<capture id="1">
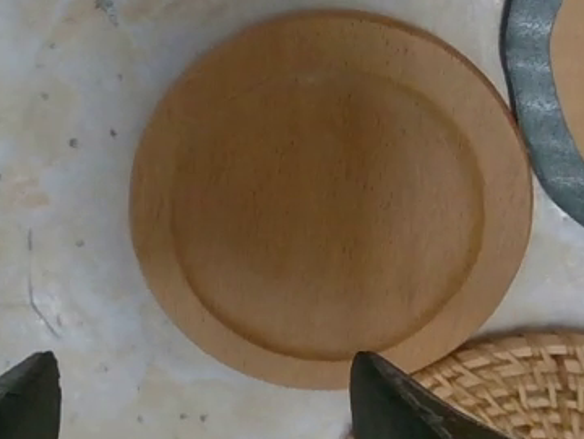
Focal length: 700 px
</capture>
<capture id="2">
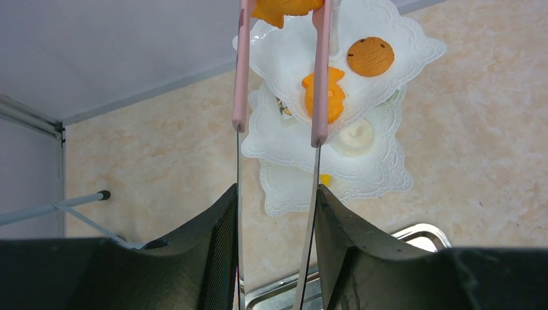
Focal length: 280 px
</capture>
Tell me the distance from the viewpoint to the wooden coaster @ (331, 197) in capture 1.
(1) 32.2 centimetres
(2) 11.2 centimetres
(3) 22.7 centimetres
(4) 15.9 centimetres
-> 4
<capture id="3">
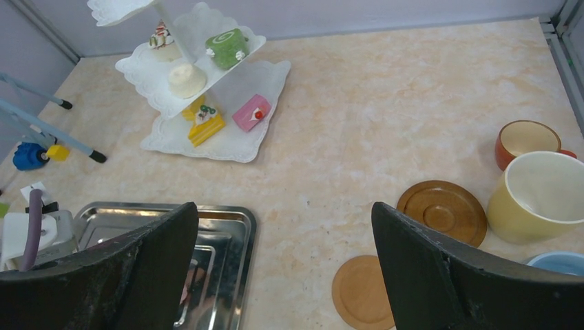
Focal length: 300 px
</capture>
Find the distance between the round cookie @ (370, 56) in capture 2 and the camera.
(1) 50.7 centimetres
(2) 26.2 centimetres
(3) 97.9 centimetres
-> 2
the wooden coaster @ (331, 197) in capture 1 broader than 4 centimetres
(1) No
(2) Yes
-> 2
